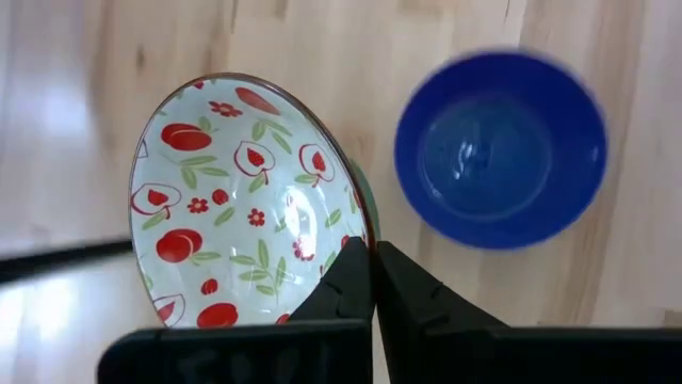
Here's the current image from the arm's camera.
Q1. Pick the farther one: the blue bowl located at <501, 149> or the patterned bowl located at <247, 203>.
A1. I think the blue bowl.

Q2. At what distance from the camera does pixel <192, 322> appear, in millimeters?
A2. Depth: 160 millimeters.

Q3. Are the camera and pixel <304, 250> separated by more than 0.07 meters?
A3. yes

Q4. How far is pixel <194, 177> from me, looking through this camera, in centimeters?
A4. I'd say 15.9 centimeters.

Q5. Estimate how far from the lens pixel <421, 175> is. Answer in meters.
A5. Roughly 0.264 meters.

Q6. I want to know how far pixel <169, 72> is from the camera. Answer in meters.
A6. It's 0.301 meters away.

